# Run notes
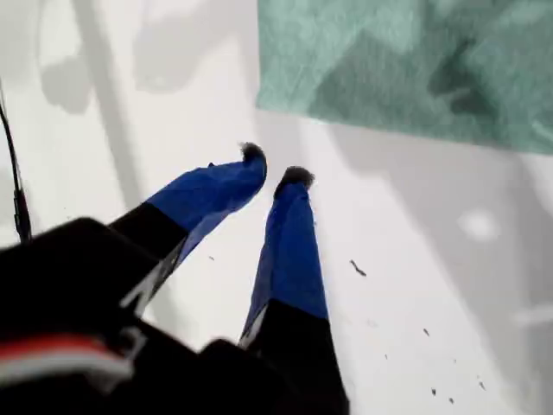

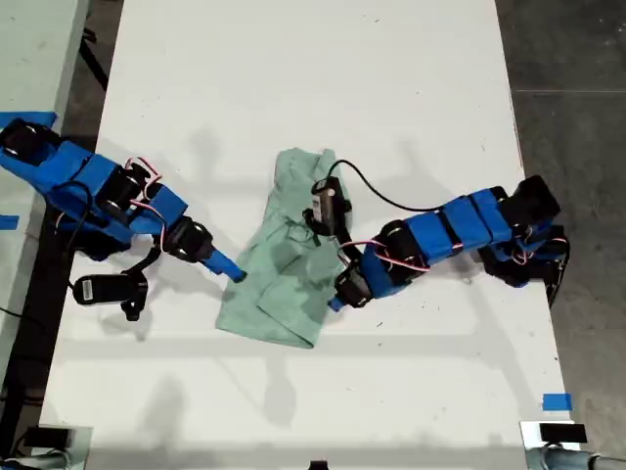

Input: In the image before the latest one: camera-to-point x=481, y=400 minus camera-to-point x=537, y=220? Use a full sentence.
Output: Seen from the camera, point x=481, y=400 lies further off than point x=537, y=220 by about 4.2 centimetres.
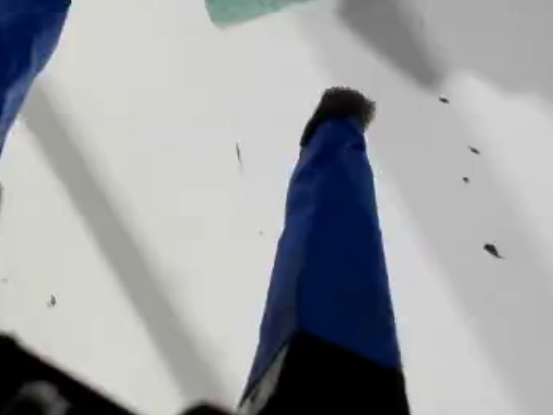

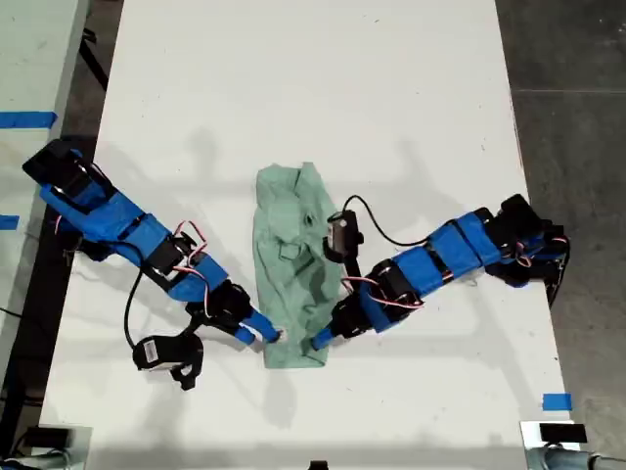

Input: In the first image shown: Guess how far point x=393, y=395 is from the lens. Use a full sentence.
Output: Seen from the camera, point x=393, y=395 lies at a depth of 24.6 centimetres.
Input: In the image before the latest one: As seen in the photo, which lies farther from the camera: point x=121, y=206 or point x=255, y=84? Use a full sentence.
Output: Between point x=121, y=206 and point x=255, y=84, the greater distance from the camera belongs to point x=121, y=206.
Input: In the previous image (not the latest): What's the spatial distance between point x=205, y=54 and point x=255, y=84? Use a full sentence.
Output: Taking depth into account, point x=205, y=54 and point x=255, y=84 are 2.0 centimetres apart.
